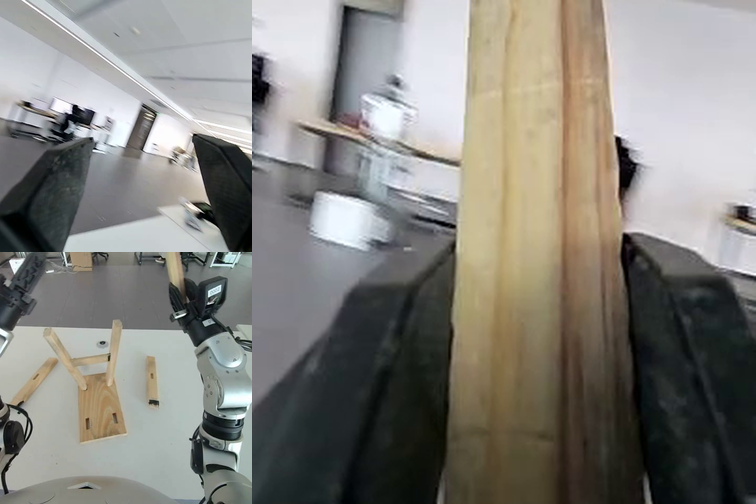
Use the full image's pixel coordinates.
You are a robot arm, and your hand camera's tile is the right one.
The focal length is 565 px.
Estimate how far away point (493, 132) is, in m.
0.096
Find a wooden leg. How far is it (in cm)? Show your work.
Pixel: (539, 161)
Opposite edges: (455, 250), (620, 250)
Apparent size = 620 − 455 = 165 px
Real size ≈ 2.6 cm
Distance = focal length × real size / apparent size = 565 × 2.6 / 165 = 8.9 cm
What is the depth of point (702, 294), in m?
0.075
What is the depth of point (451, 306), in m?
0.086
